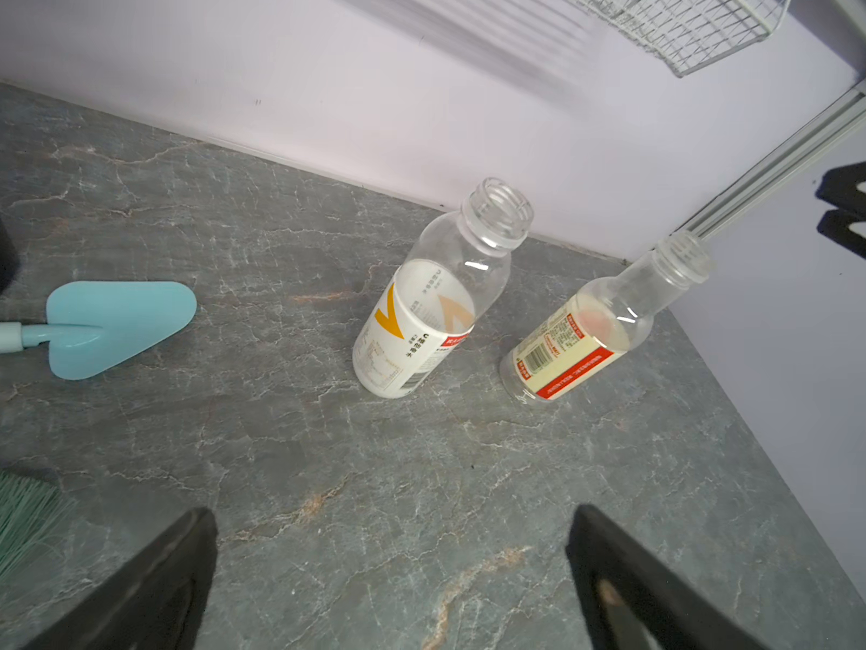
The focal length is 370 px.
For the white-labelled bottle seen at (450, 278), is its width over 77mm? Write 1 for yes and 0 for no.
0
How long is the white-labelled bottle seen at (450, 278)?
about 177mm
